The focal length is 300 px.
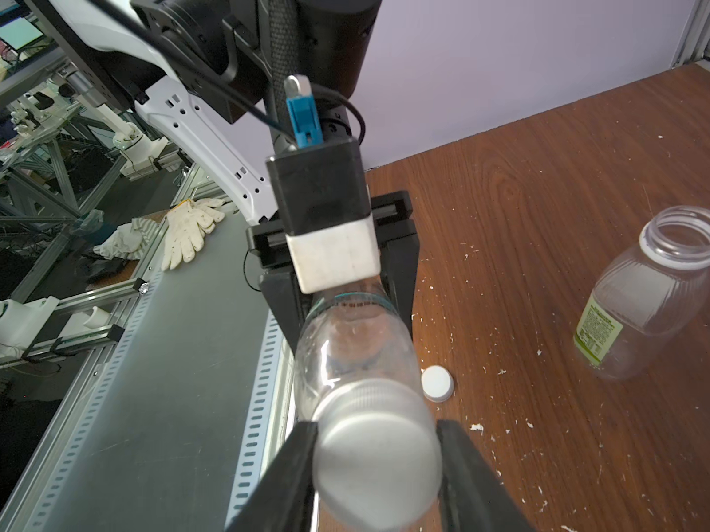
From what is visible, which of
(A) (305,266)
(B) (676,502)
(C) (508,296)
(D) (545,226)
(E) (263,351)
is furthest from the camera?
(E) (263,351)

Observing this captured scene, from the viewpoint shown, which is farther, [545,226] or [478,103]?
[478,103]

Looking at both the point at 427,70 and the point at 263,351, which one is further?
the point at 427,70

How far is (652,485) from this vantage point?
260mm

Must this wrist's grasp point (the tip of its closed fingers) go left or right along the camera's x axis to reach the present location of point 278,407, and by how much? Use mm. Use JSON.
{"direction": "left", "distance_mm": 114}

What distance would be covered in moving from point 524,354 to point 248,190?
0.43 meters

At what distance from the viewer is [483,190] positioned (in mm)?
533

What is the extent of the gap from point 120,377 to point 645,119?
3.460ft

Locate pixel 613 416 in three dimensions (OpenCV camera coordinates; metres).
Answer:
(0.266, 0.145, 0.297)

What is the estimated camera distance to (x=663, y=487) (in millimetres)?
257

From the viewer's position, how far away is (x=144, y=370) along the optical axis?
58.3 cm

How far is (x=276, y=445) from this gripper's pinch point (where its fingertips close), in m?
0.38

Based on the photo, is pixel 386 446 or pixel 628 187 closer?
pixel 386 446

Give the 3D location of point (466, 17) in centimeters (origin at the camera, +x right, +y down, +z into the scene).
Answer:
(19.2, -39.7, 50.7)

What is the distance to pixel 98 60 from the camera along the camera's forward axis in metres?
0.35

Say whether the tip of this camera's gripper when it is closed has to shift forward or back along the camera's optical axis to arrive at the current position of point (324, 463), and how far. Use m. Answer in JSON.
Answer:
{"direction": "back", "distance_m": 0.018}

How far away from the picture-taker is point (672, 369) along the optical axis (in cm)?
30.0

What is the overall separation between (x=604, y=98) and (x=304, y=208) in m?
0.73

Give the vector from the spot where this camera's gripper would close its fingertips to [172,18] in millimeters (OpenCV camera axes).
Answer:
(-119, -198, 99)

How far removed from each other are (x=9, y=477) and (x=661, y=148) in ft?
4.16

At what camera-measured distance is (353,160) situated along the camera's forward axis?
0.09m

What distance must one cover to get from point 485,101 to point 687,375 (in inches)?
20.86

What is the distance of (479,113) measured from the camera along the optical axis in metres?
0.62

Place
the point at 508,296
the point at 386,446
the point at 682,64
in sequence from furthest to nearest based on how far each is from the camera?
the point at 682,64
the point at 508,296
the point at 386,446

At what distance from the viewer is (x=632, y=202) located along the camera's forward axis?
0.42 metres

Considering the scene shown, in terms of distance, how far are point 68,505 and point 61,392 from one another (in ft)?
0.94

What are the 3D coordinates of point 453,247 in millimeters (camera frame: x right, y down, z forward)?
(164, -29, 487)
